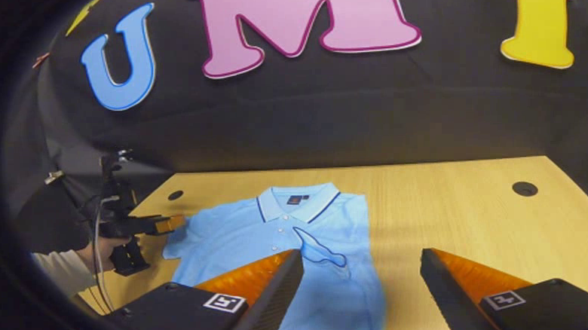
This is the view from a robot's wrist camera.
- point-to-point distance the light blue polo shirt near [298, 236]–pixel [353, 56]: 36.1 cm
- the wooden table near [478, 228] range from camera: 27.2 cm
- range pixel [171, 150] to pixel [333, 206]: 57.5 cm
